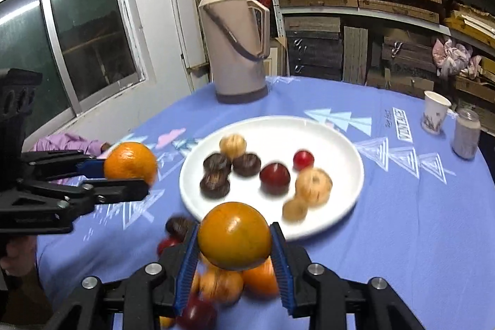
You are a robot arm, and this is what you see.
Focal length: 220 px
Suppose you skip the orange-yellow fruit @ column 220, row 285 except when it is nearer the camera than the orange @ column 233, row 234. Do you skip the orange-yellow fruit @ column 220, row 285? yes
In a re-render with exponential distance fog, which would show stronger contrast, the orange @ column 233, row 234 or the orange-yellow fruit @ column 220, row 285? the orange
